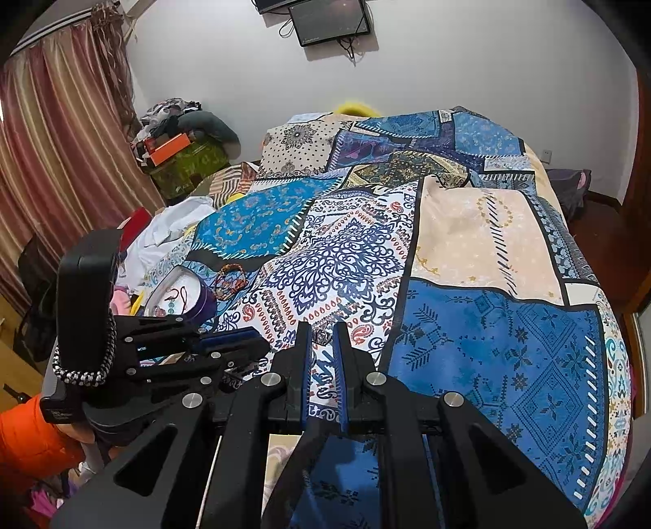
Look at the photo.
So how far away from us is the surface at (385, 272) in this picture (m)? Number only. 0.221
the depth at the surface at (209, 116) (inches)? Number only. 54.3
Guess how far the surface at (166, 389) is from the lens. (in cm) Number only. 11.3
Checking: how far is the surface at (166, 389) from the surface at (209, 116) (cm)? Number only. 180.5
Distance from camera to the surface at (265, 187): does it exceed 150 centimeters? Nope
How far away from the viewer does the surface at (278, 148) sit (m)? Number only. 0.665
